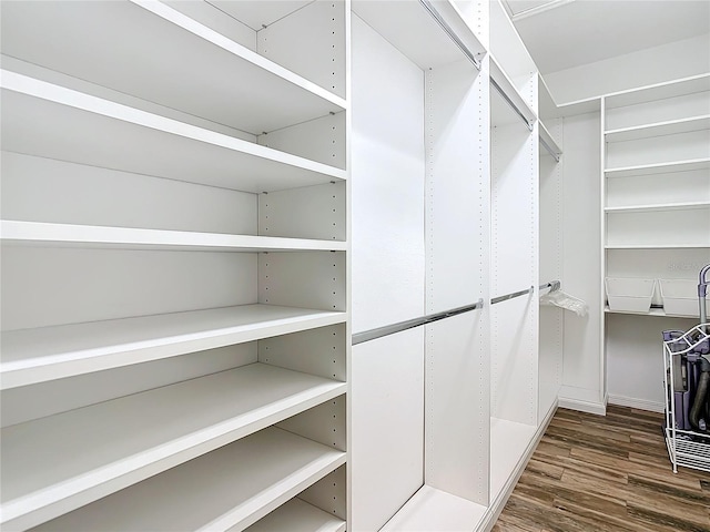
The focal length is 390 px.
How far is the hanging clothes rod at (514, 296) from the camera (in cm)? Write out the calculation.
Opposite edges: (490, 302), (533, 289)
Real size ≈ 27.3 cm
Apparent size = sqrt((533 - 490)^2 + (302 - 289)^2) = 45 px
Distance from the camera = focal length * real size / apparent size = 390 * 27.3 / 45 = 236.6 cm
